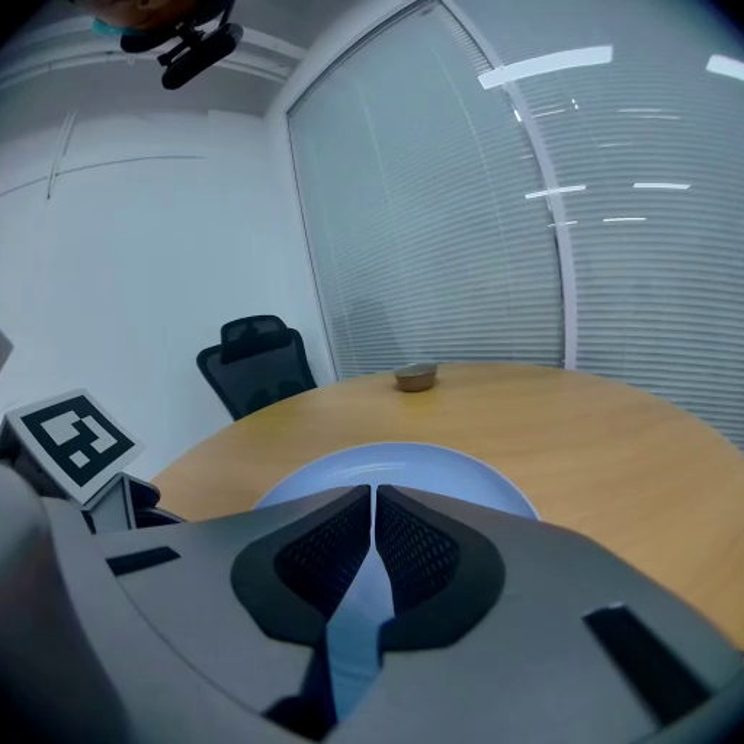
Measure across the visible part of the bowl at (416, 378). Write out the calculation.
Physical size ≈ 9.2 cm
Edge pixels: (395, 377), (435, 377)
Size in the image = 435 - 395 = 40 px
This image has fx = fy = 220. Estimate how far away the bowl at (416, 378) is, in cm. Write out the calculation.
Distance from the camera = focal length * physical size / size in the image = 220 * 9.2 / 40 = 50.6 cm
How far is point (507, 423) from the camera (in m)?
0.311
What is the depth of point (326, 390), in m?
0.656
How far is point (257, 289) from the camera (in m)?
1.014
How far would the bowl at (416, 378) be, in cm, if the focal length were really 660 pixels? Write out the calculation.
Distance from the camera = focal length * physical size / size in the image = 660 * 9.2 / 40 = 151.8 cm
